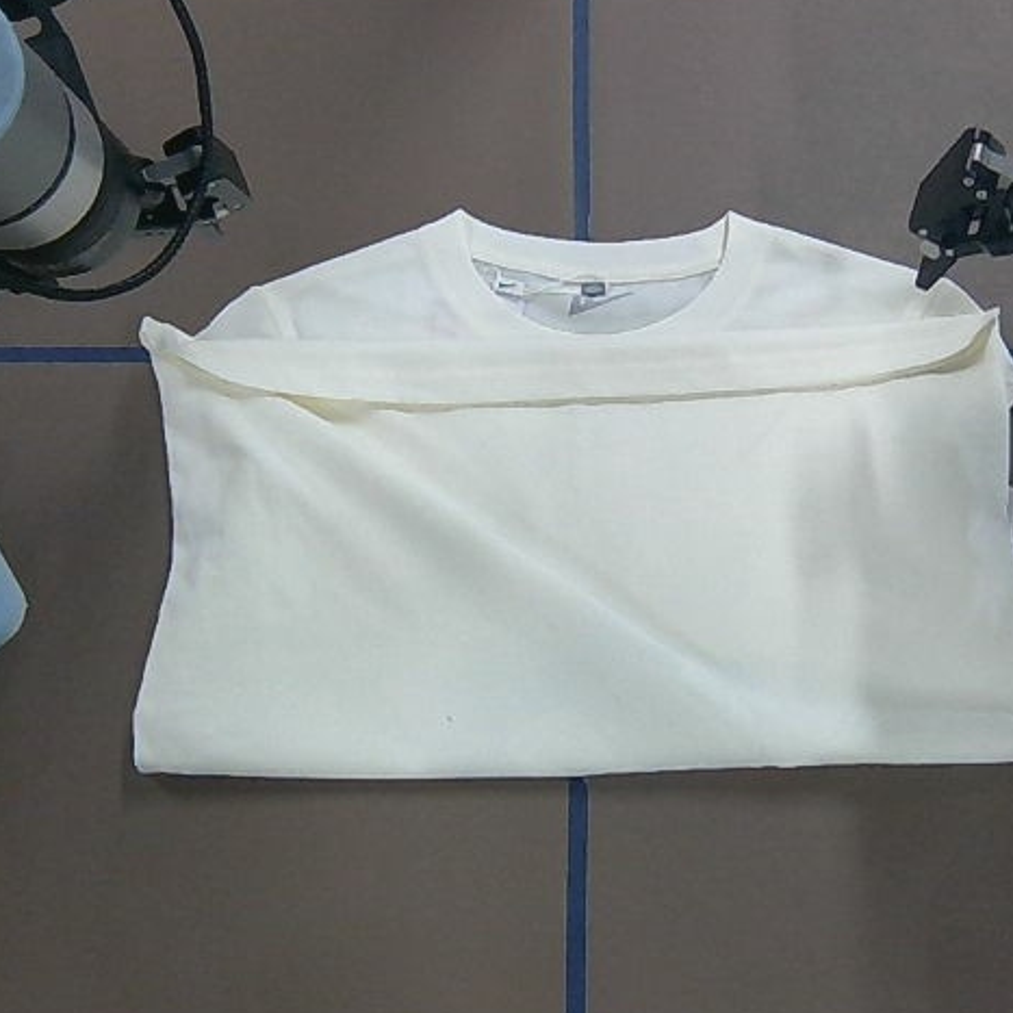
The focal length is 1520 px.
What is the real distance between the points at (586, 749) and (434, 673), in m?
0.092
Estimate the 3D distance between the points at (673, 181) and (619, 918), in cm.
44.8
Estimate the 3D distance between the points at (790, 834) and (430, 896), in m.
0.191
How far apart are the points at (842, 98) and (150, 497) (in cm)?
49.6
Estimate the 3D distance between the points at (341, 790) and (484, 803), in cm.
7.7
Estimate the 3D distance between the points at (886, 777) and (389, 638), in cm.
27.7
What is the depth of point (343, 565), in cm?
82.4
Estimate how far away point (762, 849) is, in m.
0.795
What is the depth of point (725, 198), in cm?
93.6
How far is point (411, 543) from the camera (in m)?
0.829
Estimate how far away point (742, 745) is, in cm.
79.0
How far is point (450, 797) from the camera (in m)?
0.802
